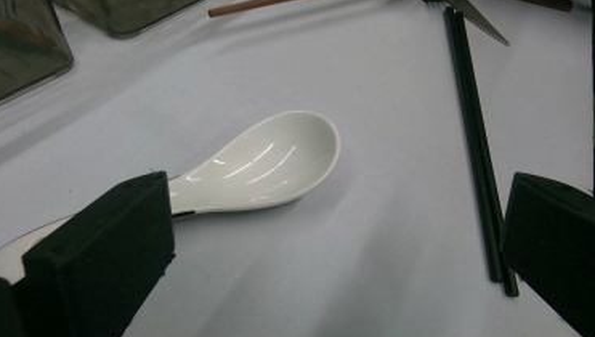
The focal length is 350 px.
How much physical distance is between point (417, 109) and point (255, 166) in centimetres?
11.1

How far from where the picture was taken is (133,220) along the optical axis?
0.227 feet

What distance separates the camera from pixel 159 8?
21.3cm

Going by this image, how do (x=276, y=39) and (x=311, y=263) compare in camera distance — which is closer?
(x=311, y=263)

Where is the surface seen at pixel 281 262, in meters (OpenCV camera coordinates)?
(-0.006, 0.037, 0.138)

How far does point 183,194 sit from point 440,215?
115 mm

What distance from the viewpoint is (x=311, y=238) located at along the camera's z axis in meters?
0.146

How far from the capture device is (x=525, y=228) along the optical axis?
7.8cm

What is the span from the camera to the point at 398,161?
17.9 centimetres

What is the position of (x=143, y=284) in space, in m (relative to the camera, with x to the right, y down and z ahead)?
(-0.032, 0.024, 0.074)

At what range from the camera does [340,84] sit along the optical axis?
0.210 metres

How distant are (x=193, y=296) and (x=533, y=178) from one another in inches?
4.38

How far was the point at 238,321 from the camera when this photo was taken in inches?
4.81

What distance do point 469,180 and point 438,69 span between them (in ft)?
0.311

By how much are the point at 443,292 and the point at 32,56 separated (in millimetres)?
212

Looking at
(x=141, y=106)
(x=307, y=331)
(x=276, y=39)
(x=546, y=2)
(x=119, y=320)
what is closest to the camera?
(x=119, y=320)

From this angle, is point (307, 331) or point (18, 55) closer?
point (307, 331)

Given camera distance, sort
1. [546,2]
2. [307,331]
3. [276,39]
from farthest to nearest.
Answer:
[546,2]
[276,39]
[307,331]

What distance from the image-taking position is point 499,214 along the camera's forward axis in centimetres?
16.3

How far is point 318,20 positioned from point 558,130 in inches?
6.95

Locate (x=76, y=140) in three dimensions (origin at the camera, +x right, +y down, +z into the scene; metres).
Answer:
(-0.099, -0.013, 0.158)

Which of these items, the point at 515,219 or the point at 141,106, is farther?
the point at 141,106

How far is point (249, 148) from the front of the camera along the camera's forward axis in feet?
0.505
